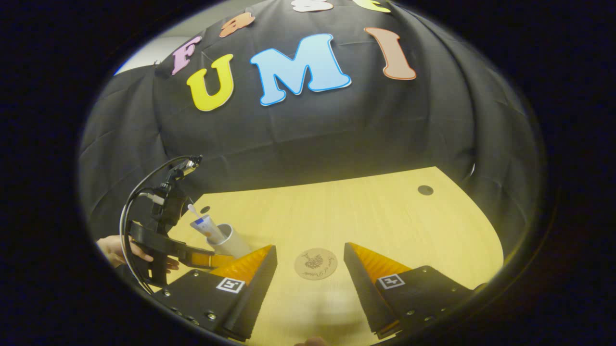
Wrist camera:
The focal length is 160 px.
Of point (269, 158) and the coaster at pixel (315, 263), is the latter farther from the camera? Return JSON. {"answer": false}
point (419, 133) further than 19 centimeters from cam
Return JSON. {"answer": true}
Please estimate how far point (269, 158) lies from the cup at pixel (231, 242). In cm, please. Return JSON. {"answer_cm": 46.7}
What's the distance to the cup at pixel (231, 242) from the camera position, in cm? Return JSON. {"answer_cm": 26.1}
